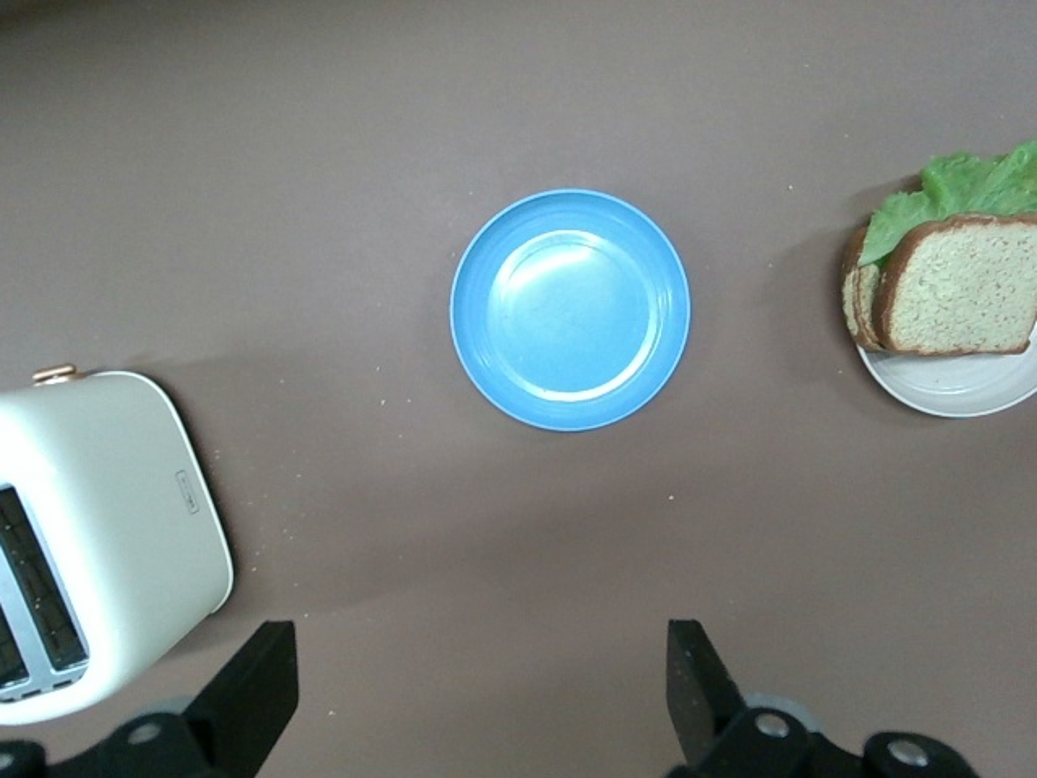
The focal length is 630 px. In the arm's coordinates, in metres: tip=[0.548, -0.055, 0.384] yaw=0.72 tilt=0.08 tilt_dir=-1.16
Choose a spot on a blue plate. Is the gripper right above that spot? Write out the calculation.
Blue plate: at (571, 300)
Spot straight below the gripper: (522, 397)
Gap right in the picture ≈ 0.043 m
Gap up in the picture ≈ 0.081 m
Picture right, in the arm's axes = (cos(yaw), sin(yaw)) = (cos(0.72), sin(0.72)) = (0.752, 0.659)
Picture up, in the arm's axes = (-sin(yaw), cos(yaw)) = (-0.659, 0.752)
Move = gap right * picture right + gap up * picture up = 0.043 * (0.752, 0.659) + 0.081 * (-0.659, 0.752) = (-0.021, 0.089) m
New position = tip + move = (0.548, -0.055) + (-0.021, 0.089) = (0.527, 0.034) m
Length of the move = sqrt((-0.021)^2 + 0.089^2) = 0.091 m
Lined up (within 0.02 m)? 0.091 >= 0.02, so no
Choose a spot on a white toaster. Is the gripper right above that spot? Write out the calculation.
White toaster: at (114, 543)
Spot straight below the gripper: (522, 397)
Gap right in the picture ≈ -0.278 m
Gap up in the picture ≈ -0.076 m
Picture right, in the arm's axes = (cos(yaw), sin(yaw)) = (cos(0.72), sin(0.72)) = (0.752, 0.659)
Picture up, in the arm's axes = (-sin(yaw), cos(yaw)) = (-0.659, 0.752)
Move = gap right * picture right + gap up * picture up = -0.278 * (0.752, 0.659) + (-0.076) * (-0.659, 0.752) = (-0.159, -0.240) m
New position = tip + move = (0.548, -0.055) + (-0.159, -0.240) = (0.389, -0.295) m
Length of the move = sqrt((-0.159)^2 + (-0.240)^2) = 0.288 m
Lined up (within 0.02 m)? 0.288 >= 0.02, so no
